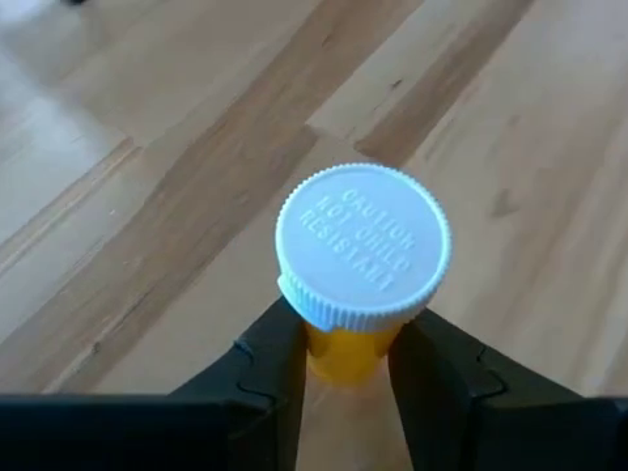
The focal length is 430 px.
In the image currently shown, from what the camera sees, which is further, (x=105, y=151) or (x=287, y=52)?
(x=287, y=52)

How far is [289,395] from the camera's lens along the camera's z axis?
0.070m

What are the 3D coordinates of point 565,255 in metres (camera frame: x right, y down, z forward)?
(0.087, 0.007, 0.145)

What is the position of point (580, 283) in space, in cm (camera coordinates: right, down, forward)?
(8.9, 1.6, 14.0)

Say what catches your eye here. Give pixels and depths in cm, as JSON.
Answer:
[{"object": "white cap", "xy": [363, 249], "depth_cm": 6.3}]

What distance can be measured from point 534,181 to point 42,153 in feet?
0.647

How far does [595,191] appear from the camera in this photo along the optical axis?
0.513ft

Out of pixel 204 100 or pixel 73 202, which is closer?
pixel 73 202

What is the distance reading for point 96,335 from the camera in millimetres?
138

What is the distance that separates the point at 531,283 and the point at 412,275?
99mm

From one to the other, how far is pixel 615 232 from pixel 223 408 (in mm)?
162

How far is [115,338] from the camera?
0.451 feet

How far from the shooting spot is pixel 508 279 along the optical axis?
14.2cm

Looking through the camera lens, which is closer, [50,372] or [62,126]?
[50,372]

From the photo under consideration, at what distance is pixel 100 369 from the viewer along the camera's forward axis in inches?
5.23

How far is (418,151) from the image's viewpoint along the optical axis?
0.551ft

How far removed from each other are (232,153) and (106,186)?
0.166ft

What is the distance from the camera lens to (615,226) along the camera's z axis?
0.149m
